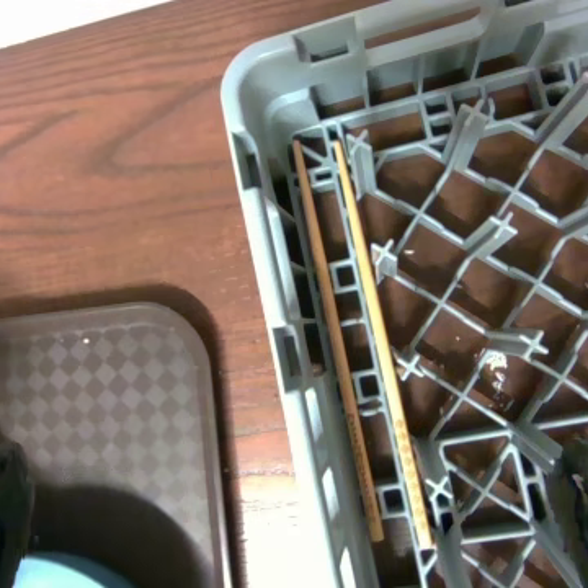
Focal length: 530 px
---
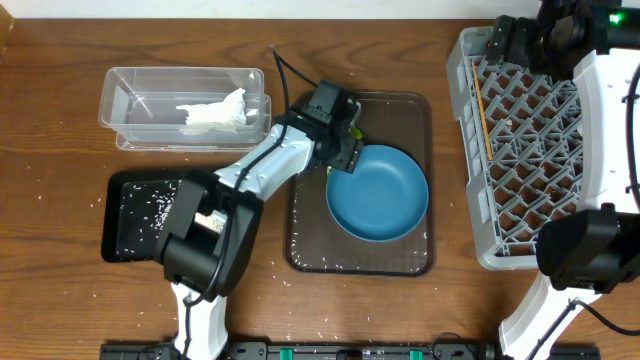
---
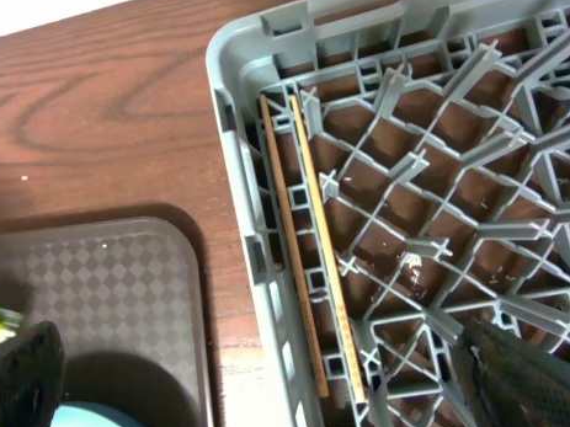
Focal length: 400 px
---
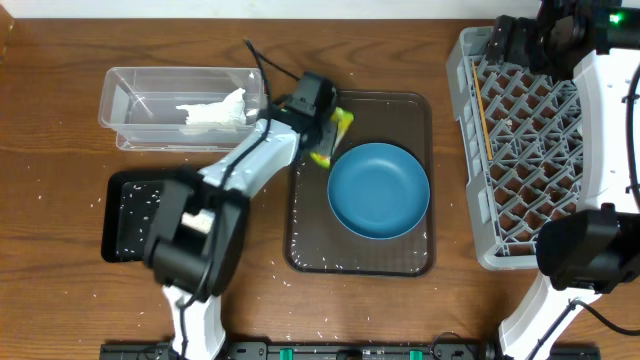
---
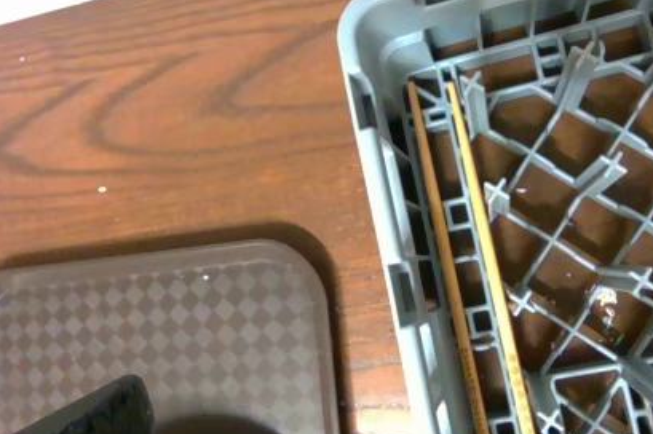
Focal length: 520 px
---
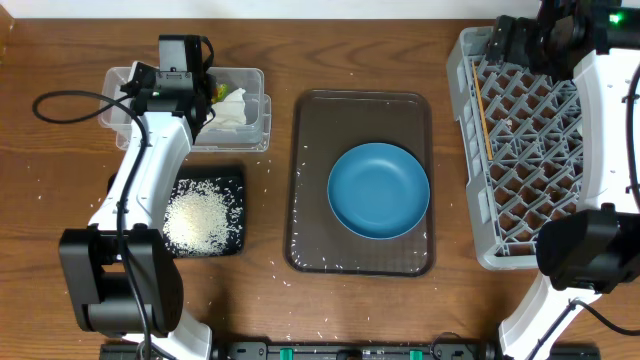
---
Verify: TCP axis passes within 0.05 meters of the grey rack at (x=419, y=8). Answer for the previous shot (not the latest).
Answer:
No
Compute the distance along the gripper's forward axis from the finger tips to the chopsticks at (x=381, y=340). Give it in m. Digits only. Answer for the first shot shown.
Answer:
0.194
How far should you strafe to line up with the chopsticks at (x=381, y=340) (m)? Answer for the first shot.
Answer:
0.055 to the right
